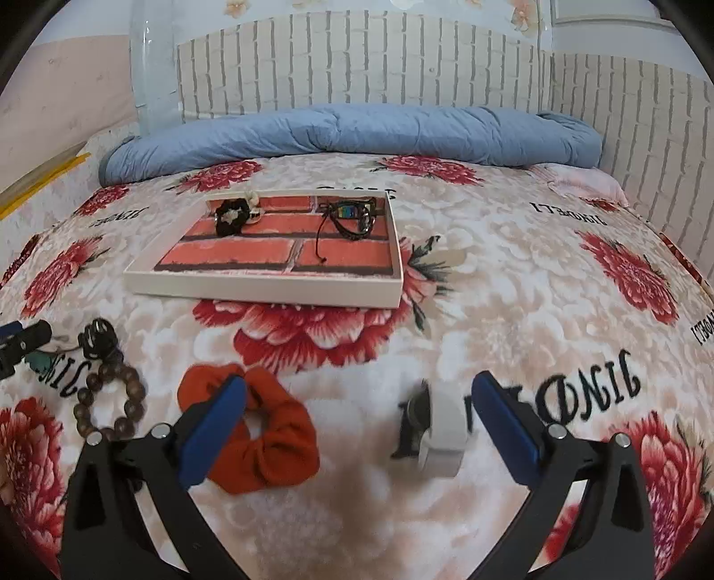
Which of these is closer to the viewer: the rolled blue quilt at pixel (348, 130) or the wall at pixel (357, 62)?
The rolled blue quilt
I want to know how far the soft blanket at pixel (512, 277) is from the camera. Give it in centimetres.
Around 30.0 cm
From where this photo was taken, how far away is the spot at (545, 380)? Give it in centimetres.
Around 19.1 cm
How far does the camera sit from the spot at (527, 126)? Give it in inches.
Around 26.1 in
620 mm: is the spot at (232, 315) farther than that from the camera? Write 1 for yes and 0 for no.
0
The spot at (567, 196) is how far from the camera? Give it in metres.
Around 0.607 m
